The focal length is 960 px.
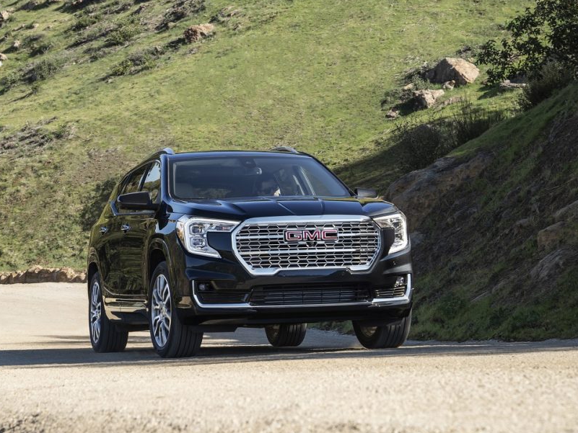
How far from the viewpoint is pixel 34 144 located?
50.5 meters

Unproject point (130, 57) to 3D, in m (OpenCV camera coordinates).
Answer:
(-10.08, -10.18, 61.19)

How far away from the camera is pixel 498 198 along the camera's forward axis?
1623 cm

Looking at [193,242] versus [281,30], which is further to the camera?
[281,30]

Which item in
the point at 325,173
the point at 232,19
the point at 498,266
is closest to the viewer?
the point at 325,173

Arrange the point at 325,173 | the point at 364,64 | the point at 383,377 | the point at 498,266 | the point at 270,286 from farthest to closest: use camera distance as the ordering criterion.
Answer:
the point at 364,64, the point at 498,266, the point at 325,173, the point at 270,286, the point at 383,377

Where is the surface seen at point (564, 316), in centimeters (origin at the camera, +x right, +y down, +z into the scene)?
(315, 115, 1108)

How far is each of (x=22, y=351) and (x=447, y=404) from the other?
8.59 m

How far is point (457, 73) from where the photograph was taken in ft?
150

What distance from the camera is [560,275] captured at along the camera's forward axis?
12.0 meters

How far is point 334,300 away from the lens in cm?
882

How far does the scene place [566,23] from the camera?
2054cm

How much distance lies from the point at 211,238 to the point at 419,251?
8.93 meters

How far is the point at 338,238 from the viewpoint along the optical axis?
29.0ft

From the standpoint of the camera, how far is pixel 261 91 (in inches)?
2035

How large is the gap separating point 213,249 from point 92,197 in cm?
3680

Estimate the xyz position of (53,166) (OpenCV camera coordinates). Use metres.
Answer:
(-11.76, -2.53, 47.90)

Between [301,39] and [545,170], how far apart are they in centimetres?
4267

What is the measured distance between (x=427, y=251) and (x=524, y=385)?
11.5 m

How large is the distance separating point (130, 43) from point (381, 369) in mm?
60439

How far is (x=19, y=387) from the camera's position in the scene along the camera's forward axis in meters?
6.97

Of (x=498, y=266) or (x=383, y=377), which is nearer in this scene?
(x=383, y=377)
